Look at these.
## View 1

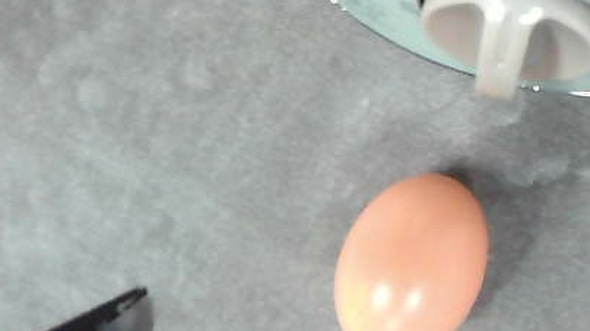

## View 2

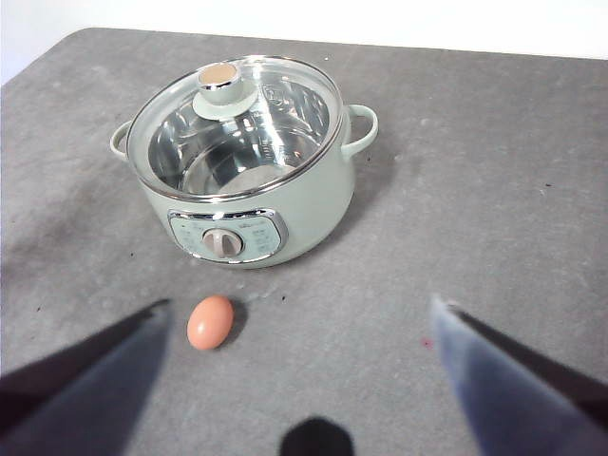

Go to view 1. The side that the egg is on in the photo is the right.
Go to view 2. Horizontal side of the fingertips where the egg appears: left
